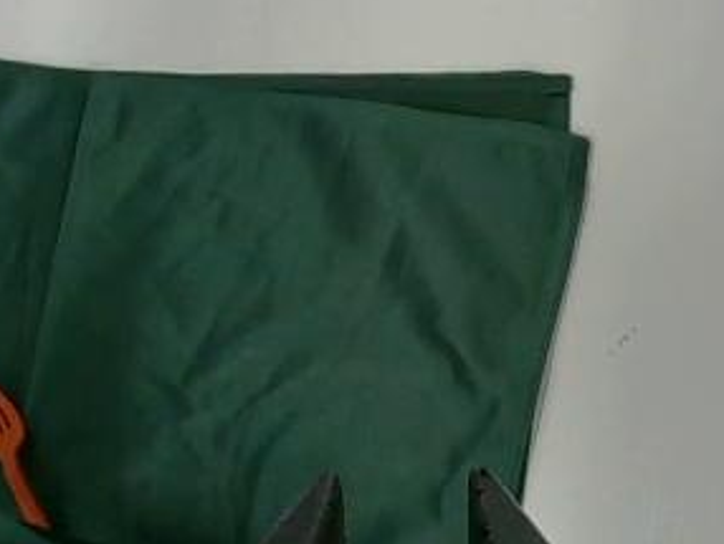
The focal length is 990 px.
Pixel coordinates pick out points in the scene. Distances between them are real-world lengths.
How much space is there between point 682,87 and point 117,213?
257 mm

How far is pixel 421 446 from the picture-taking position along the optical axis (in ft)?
1.29

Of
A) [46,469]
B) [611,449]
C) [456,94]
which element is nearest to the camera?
[611,449]

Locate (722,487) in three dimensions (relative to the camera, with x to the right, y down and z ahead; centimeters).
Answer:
(13.1, 7.8, 34.7)

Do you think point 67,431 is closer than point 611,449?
No

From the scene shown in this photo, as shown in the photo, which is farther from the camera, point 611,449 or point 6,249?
point 6,249

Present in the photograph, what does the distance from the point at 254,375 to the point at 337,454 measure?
0.05 meters

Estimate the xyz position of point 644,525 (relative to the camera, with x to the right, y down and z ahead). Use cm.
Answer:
(10.5, 9.4, 35.6)

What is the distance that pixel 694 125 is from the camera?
0.38 m

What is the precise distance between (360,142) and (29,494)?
22.0 centimetres

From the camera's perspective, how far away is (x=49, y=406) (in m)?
0.46

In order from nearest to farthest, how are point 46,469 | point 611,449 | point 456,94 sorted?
point 611,449
point 456,94
point 46,469

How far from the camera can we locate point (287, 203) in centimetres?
43.5

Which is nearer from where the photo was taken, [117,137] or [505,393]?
[505,393]

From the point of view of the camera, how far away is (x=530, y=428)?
1.241ft

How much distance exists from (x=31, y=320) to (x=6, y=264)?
0.03m

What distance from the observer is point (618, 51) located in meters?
0.39

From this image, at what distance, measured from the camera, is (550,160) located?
1.289ft

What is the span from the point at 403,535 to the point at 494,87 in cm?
18.4

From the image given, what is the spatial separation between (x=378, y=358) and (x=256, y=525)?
0.288 feet

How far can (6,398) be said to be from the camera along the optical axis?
471mm

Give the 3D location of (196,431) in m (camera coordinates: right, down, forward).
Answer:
(-0.072, 0.070, 0.434)

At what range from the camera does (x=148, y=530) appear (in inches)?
17.01
